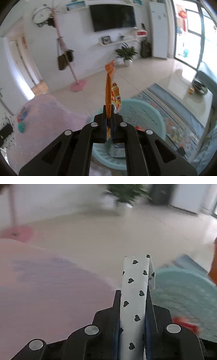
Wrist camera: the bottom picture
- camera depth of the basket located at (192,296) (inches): 19.4
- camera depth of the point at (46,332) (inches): 8.4
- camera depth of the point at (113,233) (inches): 68.9
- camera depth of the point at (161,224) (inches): 80.8
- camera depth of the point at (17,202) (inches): 56.9
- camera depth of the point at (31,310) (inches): 9.1
